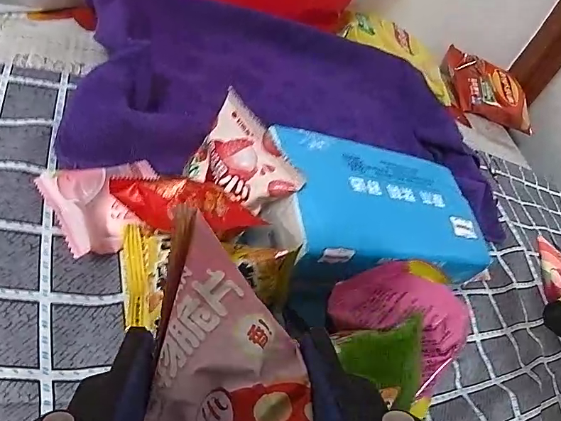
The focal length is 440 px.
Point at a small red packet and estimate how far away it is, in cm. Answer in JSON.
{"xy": [153, 201], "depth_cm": 20.1}
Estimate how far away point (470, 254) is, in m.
0.25
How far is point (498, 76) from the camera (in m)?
0.59
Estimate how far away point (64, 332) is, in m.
0.19
